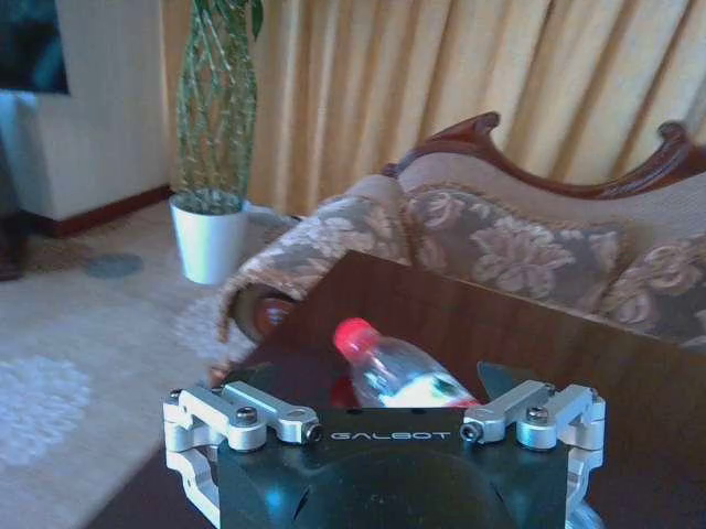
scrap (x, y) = Not in frame
bottle position in the image = [392, 369]
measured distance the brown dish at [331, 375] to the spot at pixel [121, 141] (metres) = Can't see any brown dish
